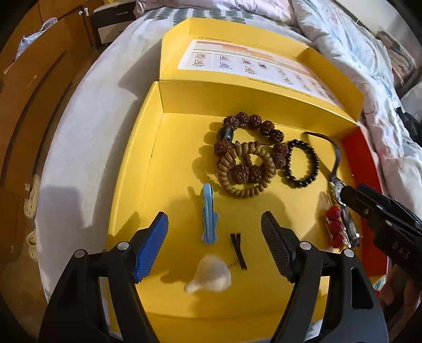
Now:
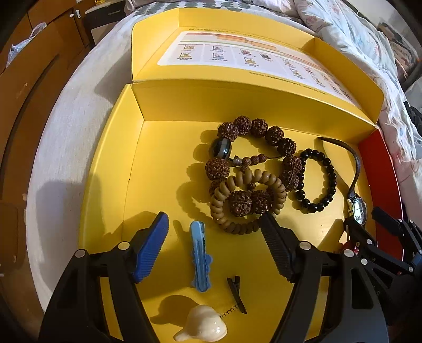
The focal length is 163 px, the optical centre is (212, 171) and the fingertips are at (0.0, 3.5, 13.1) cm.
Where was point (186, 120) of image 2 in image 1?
[197, 114]
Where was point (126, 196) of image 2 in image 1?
[148, 168]
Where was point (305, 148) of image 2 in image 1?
[292, 139]
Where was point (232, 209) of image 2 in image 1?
[234, 176]
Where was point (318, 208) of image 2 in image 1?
[303, 184]
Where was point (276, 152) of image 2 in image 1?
[268, 140]
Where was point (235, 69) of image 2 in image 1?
[237, 76]
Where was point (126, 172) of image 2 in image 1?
[149, 151]
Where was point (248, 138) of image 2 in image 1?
[246, 129]
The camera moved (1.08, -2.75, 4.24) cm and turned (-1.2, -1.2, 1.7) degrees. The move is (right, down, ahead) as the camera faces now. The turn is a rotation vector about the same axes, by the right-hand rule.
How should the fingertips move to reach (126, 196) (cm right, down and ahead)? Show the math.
Match in image 1: (148, 168)
Lens distortion: significant, but it mostly cancels in the depth
Corrected for the turn = (148, 168) rotated by (1.2, 1.2, -1.7) degrees = (152, 166)
Shift in y = 166 - 196 = -30 px
Pixels from centre = 166 - 171 = -5 px
Depth = (focal length × move down - pixels from centre × move ahead) / shift = (163 × (-2.75) - (-5) × 4.24) / (-30) = (-448.25 - (-21.2)) / (-30) = -427.05 / (-30) = 14.2 cm
Right of the camera ≈ -8.3 cm
Down from the camera ≈ 2.4 cm
Offset = (right, down, depth) - fingertips = (-8.3, 2.4, 14.2) - (0.0, 3.5, 13.1) = (-8.3, -1.1, 1.1) cm
If I closed now, would that point be between the fingertips? no
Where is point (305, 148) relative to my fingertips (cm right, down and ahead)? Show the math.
Match in image 1: (292, 139)
Lens distortion: too large to triangulate
Depth by eye ≈ 16.6 cm
Right of the camera ≈ 10.9 cm
Down from the camera ≈ -2.7 cm
Offset = (right, down, depth) - fingertips = (10.9, -2.7, 16.6) - (0.0, 3.5, 13.1) = (10.9, -6.2, 3.5) cm
If I closed now, would that point be between the fingertips? no
